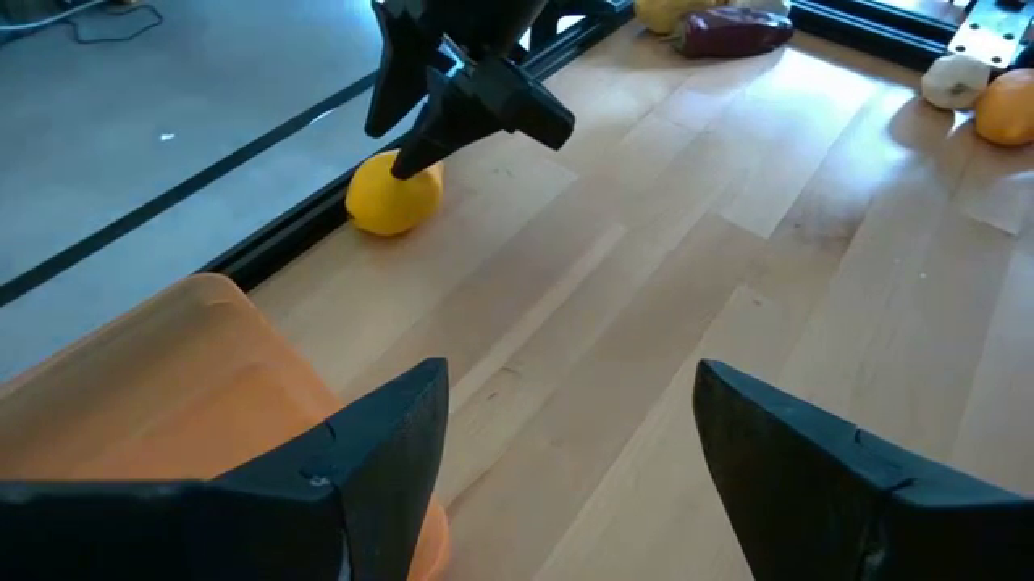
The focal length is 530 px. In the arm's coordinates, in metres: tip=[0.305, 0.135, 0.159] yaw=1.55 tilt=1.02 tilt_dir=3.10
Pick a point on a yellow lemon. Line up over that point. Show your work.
Yellow lemon: at (390, 202)
Spot straight below the gripper: (534, 564)
Gap right in the image ≈ -0.093 m
Gap up in the image ≈ 0.211 m
Image right, in the arm's axes = (cos(yaw), sin(yaw)) = (cos(1.55), sin(1.55)) = (0.021, 1.000)
Image up, in the arm's axes = (-sin(yaw), cos(yaw)) = (-1.000, 0.021)
Move = gap right × image right + gap up × image up = -0.093 × (0.021, 1.000) + 0.211 × (-1.000, 0.021) = (-0.213, -0.089) m
Target = tip + move = (0.305, 0.135) + (-0.213, -0.089) = (0.092, 0.046) m
Length of the move = √((-0.213)² + (-0.089)²) = 0.231 m
Lined up before moving (within 0.02 m)? 0.231 ≥ 0.02, so no
